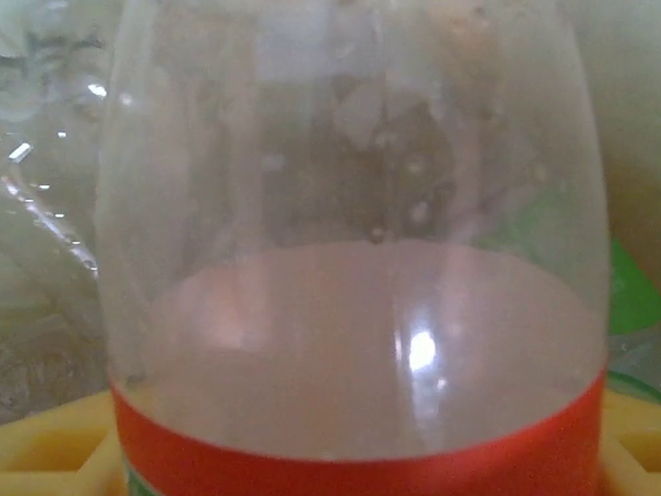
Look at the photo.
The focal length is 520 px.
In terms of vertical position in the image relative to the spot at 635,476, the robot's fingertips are further up.
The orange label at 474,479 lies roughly 44 millimetres from the fingertips.
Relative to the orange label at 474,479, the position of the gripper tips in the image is higher.
